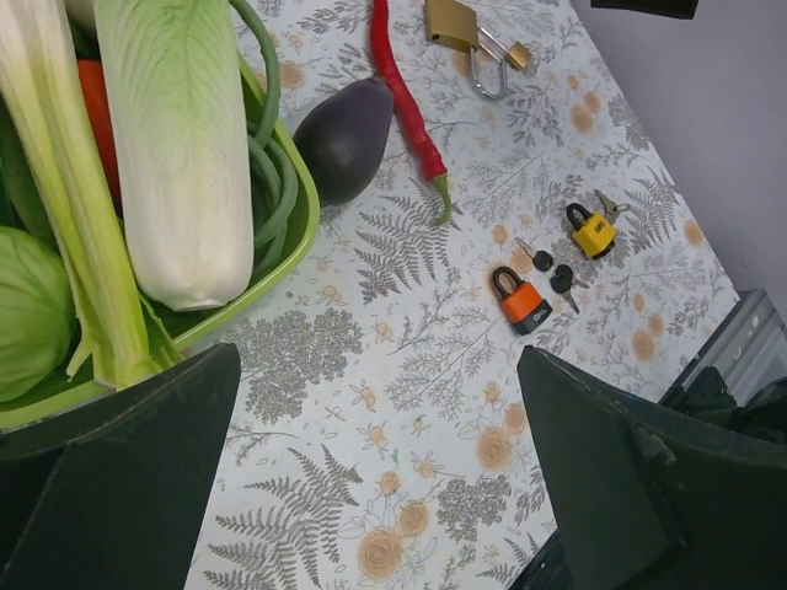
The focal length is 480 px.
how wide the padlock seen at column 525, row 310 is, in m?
The real-world width of the padlock seen at column 525, row 310 is close to 0.041 metres.
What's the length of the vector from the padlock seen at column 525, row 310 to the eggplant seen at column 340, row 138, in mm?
Taking depth into account, the padlock seen at column 525, row 310 and the eggplant seen at column 340, row 138 are 254 millimetres apart.
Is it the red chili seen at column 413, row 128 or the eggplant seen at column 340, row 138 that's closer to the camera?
For the red chili seen at column 413, row 128 versus the eggplant seen at column 340, row 138, closer to the camera is the eggplant.
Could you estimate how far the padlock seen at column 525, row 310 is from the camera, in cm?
Seen from the camera, the padlock seen at column 525, row 310 lies at a depth of 49.7 centimetres.
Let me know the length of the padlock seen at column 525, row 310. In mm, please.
The span of the padlock seen at column 525, row 310 along its longest direction is 72 millimetres.
